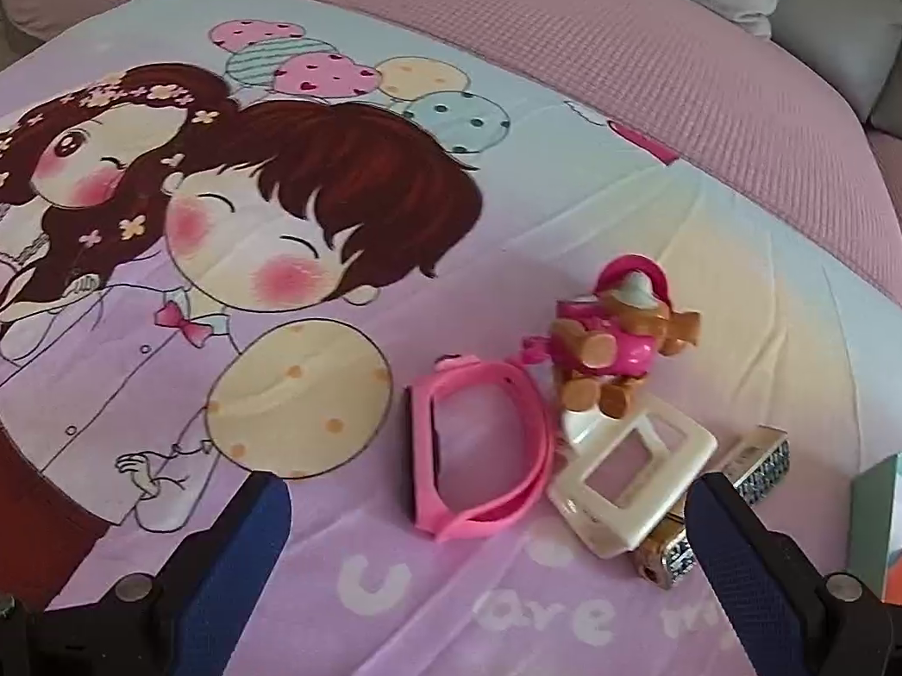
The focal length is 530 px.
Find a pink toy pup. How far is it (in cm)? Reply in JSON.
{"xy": [604, 341], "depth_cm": 15.2}
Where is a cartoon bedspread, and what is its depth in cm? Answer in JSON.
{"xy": [182, 252], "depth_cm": 19.6}
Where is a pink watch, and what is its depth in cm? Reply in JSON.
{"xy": [454, 372], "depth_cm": 17.9}
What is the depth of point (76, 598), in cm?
11.5
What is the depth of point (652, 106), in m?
0.368
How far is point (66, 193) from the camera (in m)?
0.194
